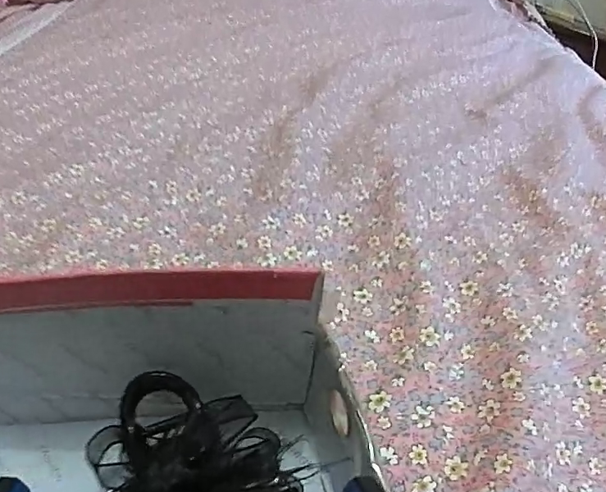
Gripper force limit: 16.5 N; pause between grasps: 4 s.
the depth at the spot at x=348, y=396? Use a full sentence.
The estimated depth of the spot at x=348, y=396 from the camera is 0.157 m.
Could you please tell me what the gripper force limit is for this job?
16.5 N.
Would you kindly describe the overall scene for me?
The view looks across a surface covered in pink fabric with a pattern of small pale flowers. In the lower left is an open container with a red rim, holding a dark, loopy item. A thin cord is visible near the top right corner.
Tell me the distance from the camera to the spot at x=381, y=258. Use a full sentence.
The depth of the spot at x=381, y=258 is 0.294 m.
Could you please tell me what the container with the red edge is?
It appears to be an open box with a pale grey interior.
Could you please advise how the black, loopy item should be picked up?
Gently, without snagging its loops.
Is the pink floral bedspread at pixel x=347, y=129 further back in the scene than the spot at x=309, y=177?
Yes
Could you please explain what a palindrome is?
A palindrome is a word or phrase that reads the same forwards and backwards, such as "level".
